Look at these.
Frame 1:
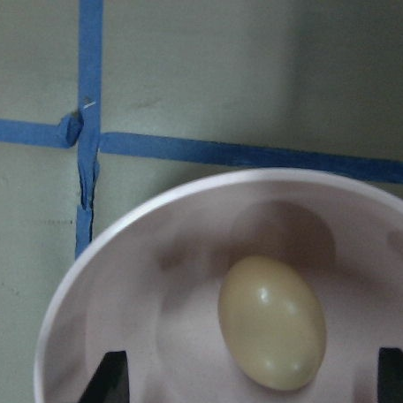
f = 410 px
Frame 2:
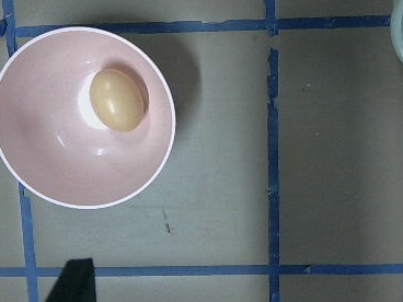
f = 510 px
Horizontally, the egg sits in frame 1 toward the right.
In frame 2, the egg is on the left.
